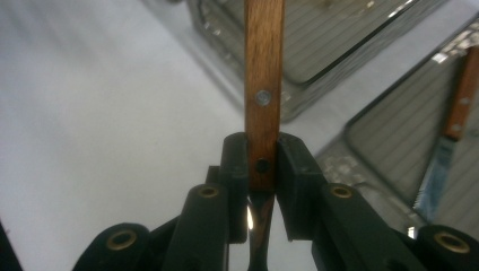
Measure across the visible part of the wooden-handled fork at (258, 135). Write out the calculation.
Physical size ≈ 1.1 cm
Opposite edges: (246, 135), (278, 135)
Apparent size = 278 - 246 = 32 px
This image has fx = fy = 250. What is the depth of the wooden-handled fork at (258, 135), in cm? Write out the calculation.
Distance = focal length * physical size / apparent size = 250 * 1.1 / 32 = 8.6 cm
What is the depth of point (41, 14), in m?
0.27
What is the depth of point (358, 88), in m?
0.23
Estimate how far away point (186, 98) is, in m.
0.24
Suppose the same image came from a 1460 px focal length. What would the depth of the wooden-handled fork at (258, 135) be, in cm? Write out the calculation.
Distance = focal length * physical size / apparent size = 1460 * 1.1 / 32 = 50.2 cm
